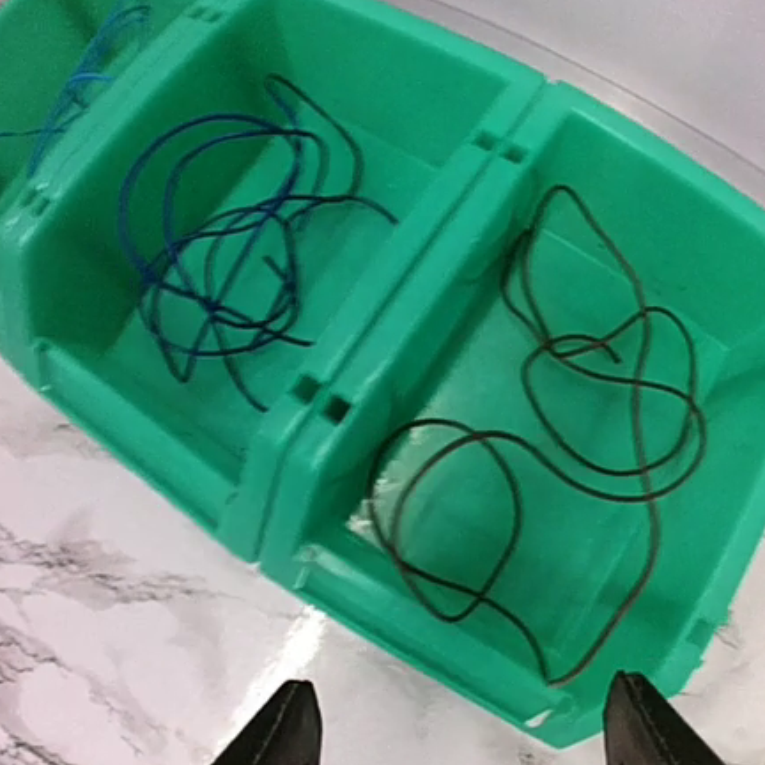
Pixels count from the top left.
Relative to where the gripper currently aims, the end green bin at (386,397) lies 20 millimeters to the left and 14 millimeters up.
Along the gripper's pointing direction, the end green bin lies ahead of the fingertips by 92 millimeters.
